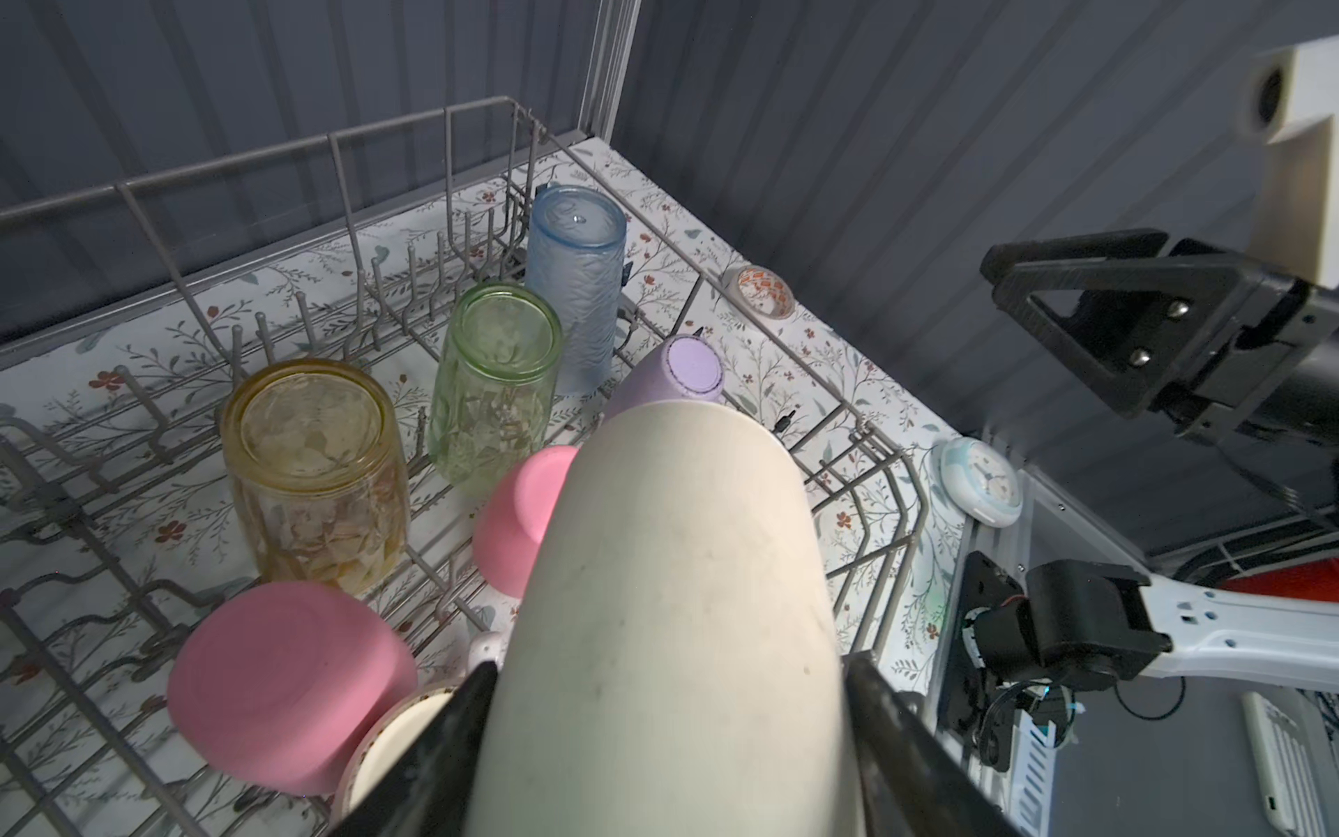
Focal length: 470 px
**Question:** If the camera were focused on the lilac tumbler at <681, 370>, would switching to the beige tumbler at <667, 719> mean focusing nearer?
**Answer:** yes

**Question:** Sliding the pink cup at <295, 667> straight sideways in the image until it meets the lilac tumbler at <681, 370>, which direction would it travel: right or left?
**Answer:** right

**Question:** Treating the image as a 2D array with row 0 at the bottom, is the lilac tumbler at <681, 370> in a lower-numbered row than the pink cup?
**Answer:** no

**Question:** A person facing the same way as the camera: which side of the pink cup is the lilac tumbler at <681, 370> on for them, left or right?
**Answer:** right

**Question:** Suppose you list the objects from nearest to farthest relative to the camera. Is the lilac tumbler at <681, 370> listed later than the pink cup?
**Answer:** yes

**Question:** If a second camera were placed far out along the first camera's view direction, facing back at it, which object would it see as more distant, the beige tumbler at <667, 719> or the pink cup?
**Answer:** the beige tumbler

